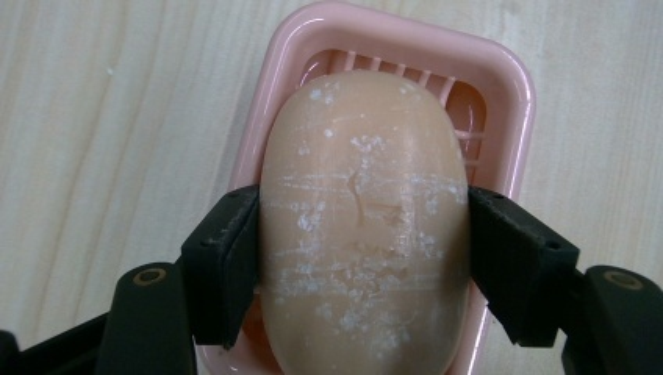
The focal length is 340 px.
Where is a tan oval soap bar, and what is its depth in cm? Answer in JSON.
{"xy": [365, 216], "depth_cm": 7.6}
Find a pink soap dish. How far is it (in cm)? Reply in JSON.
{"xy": [336, 36], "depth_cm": 11.1}
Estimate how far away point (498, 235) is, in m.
0.08
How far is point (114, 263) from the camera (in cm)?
13.1
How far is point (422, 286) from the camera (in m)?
0.08
